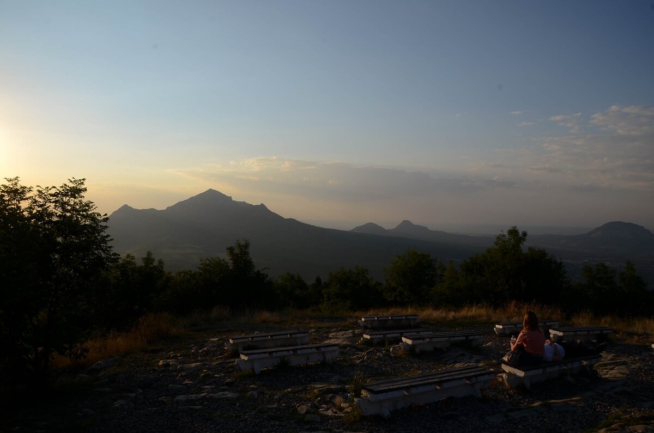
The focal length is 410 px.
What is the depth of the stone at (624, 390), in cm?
687.1
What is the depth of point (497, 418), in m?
5.96
